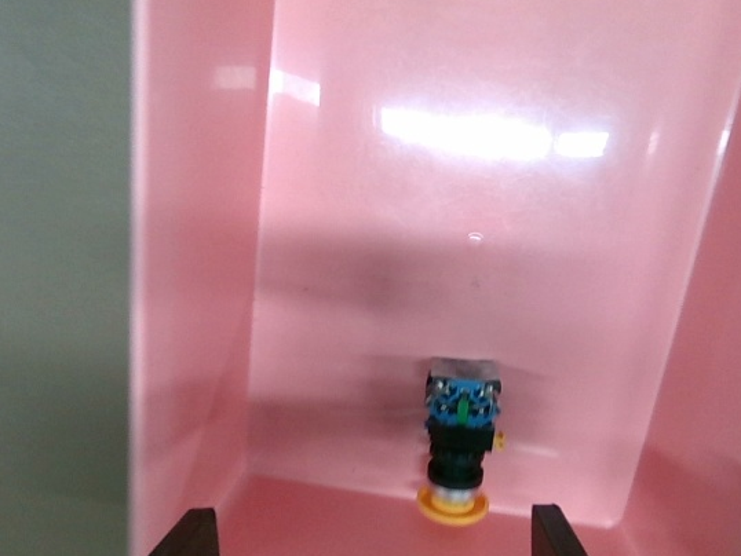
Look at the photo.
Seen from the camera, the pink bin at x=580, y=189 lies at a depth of 0.262 m.
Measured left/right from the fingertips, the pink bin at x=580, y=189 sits 0.095 m right.
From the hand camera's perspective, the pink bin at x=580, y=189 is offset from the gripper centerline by 0.113 m up.
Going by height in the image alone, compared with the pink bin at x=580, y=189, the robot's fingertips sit lower.
